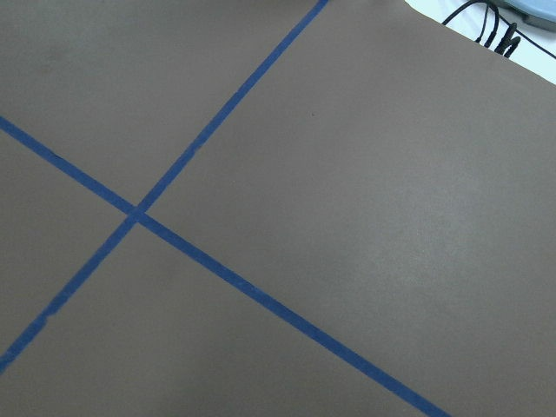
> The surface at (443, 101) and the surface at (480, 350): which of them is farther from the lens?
The surface at (443, 101).
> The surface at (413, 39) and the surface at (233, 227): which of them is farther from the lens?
The surface at (413, 39).
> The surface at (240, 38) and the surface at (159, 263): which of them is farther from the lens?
The surface at (240, 38).
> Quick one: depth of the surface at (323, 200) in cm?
37.2 centimeters.
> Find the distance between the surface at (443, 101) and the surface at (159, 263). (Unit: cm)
34.0 centimeters.
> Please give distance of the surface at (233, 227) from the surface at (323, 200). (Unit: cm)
8.7 centimeters.
